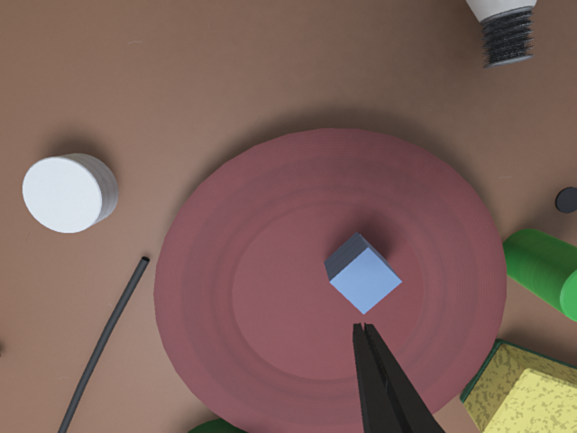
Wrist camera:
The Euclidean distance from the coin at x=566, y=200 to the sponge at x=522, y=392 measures 13.8 cm.
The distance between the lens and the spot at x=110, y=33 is 21.7 cm.
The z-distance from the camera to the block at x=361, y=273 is 22.2 cm.
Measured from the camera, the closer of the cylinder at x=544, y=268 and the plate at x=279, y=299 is the cylinder.
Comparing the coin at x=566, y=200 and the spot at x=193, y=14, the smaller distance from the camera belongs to the spot at x=193, y=14.
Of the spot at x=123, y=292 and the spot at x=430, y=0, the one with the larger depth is the spot at x=123, y=292.
